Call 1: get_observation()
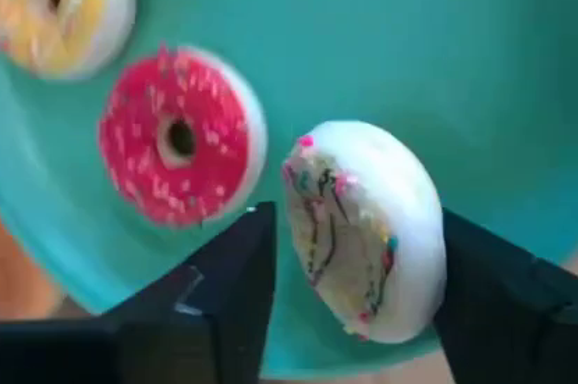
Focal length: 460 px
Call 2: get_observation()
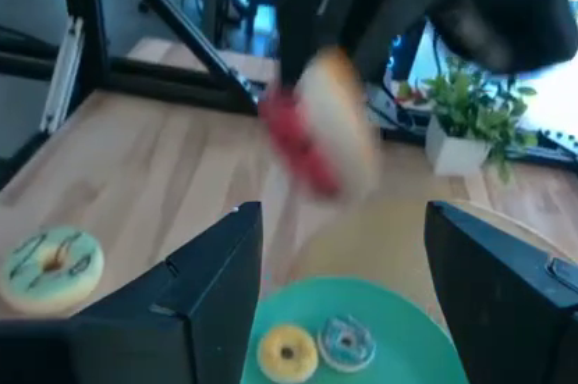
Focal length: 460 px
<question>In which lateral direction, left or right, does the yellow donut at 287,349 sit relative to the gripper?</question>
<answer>left</answer>
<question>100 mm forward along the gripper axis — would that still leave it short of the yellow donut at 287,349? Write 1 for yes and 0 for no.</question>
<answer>1</answer>
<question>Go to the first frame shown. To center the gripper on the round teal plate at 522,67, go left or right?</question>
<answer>right</answer>
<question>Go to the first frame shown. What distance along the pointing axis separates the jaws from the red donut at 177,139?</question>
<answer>26 mm</answer>
